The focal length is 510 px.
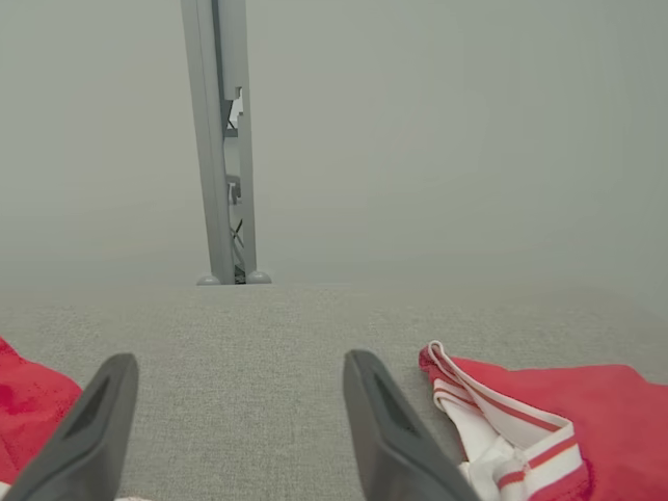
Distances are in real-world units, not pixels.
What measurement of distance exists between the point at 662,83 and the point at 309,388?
0.667m

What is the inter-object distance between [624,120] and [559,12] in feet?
0.553

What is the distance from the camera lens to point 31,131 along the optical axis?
0.663 metres

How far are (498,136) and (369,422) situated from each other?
72.1cm

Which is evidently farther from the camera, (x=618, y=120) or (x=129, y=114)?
(x=618, y=120)

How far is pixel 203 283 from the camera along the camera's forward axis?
0.780 m

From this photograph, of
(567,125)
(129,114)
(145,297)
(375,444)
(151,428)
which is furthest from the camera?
(567,125)

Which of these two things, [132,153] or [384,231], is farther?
[384,231]

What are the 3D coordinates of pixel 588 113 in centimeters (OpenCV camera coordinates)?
(32.0, -17.2, 75.7)

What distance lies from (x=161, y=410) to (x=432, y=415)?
0.162 meters

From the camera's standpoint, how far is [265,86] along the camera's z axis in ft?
2.282

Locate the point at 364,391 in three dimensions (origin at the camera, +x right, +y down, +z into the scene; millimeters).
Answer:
(5, 25, 92)

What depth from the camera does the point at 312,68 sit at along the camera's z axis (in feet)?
2.273

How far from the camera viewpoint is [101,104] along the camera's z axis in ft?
2.182

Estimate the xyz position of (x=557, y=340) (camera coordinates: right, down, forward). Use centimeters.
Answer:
(16.1, 6.8, 40.8)

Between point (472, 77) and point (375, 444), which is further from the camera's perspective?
point (472, 77)

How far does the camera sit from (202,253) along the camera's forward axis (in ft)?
2.511

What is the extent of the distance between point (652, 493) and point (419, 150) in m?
0.580

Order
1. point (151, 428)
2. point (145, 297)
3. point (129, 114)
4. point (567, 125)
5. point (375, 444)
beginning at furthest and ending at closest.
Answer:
point (567, 125) → point (129, 114) → point (145, 297) → point (151, 428) → point (375, 444)

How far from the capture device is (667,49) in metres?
0.734

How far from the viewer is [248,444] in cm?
27.1

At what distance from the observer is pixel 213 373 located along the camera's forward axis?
0.329m

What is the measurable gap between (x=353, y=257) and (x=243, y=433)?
54.1cm
